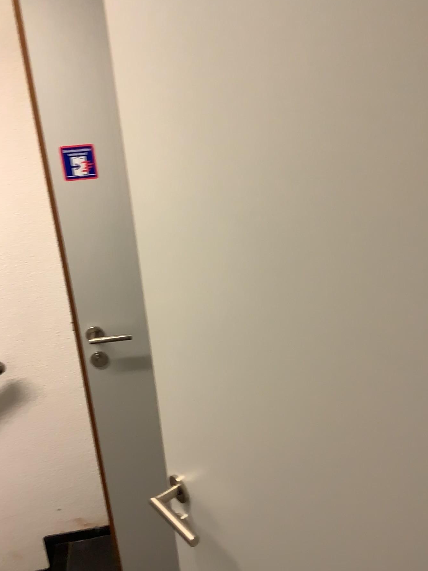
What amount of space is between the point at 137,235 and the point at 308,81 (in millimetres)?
380

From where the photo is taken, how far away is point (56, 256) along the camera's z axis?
1.70 metres

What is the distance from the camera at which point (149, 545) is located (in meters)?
1.84

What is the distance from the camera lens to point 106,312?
5.09 ft

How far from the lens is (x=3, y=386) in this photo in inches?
72.7

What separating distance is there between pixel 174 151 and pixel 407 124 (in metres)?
0.32

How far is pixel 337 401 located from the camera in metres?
0.54

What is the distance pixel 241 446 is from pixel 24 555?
1834 mm

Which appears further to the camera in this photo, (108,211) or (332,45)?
(108,211)

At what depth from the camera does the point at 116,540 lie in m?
1.84

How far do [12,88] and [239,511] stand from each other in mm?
1339

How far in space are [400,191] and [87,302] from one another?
124 centimetres

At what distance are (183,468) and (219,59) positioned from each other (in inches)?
25.3

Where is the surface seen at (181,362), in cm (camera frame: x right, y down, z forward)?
(-5, 12, 77)

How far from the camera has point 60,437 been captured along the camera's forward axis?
1.96m

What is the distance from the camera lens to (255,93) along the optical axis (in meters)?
0.51

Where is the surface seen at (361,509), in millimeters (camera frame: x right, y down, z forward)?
(160, 242, 561)

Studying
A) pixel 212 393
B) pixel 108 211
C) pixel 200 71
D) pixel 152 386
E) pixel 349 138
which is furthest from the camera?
pixel 152 386

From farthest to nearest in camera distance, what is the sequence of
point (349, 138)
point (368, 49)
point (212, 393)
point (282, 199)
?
point (212, 393) > point (282, 199) > point (349, 138) > point (368, 49)

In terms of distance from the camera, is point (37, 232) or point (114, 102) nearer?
point (114, 102)

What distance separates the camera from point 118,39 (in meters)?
0.68

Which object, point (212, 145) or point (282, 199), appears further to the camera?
point (212, 145)

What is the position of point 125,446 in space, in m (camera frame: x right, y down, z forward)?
(-0.29, 0.54, 1.71)
